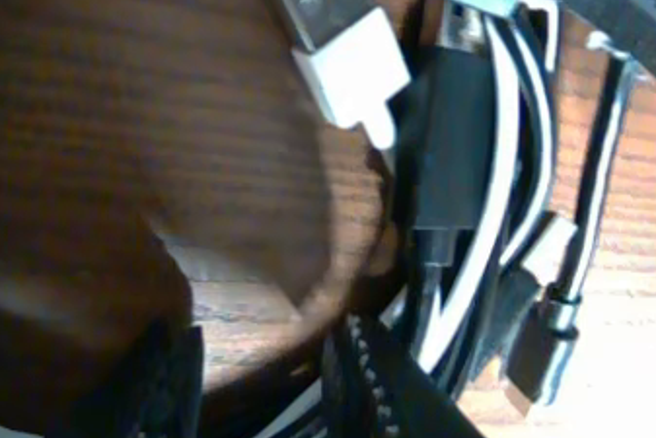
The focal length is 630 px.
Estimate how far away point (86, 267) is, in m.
0.087
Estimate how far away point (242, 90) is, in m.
0.089
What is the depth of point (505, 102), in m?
0.105
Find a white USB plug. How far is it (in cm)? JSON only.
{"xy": [345, 51], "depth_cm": 9.1}
